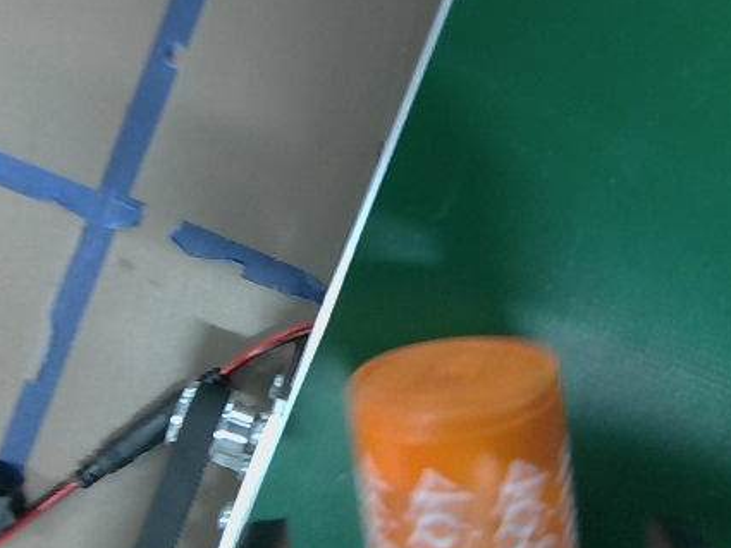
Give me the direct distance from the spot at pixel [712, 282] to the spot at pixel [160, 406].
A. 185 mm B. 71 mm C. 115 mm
A
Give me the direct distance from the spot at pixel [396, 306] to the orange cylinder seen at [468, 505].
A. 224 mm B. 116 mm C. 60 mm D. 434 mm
C
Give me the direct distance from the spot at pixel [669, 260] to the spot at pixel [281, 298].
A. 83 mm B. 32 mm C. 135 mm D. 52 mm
C
